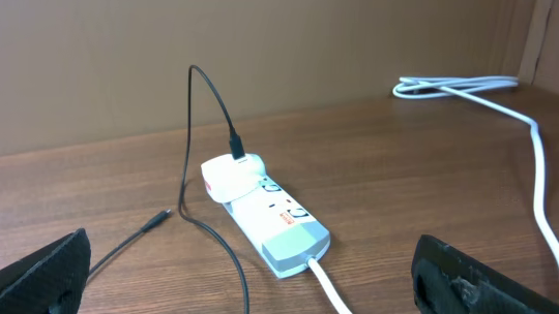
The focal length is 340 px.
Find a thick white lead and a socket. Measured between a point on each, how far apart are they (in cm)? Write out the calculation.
Thick white lead: pixel (538, 199), depth: about 33.7 cm
Socket: pixel (270, 216), depth: about 34.3 cm
Gap in the image plane: about 27.2 cm
Depth gap = 34.3 - 33.7 = 0.6 cm
Distance = sqrt(gap in the image plane^2 + depth gap^2) = sqrt(27.2^2 + 0.6^2) = 27.2 cm
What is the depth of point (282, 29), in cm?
58.0
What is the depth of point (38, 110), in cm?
60.7
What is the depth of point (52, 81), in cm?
58.6
